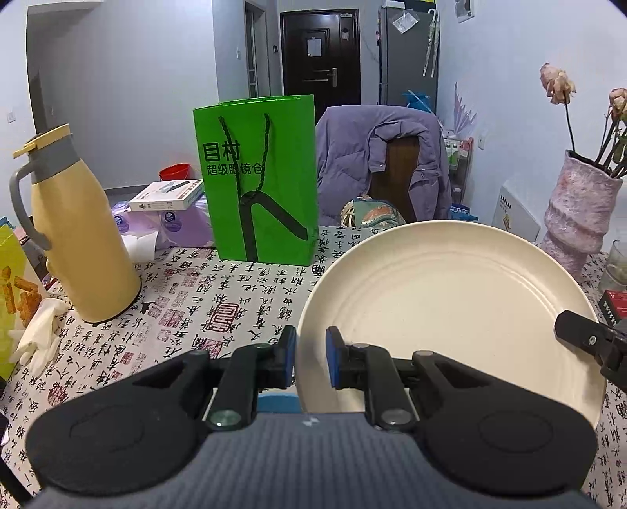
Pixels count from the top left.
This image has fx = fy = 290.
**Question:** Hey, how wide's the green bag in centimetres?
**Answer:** 18.4

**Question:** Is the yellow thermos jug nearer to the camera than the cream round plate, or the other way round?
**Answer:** cream round plate

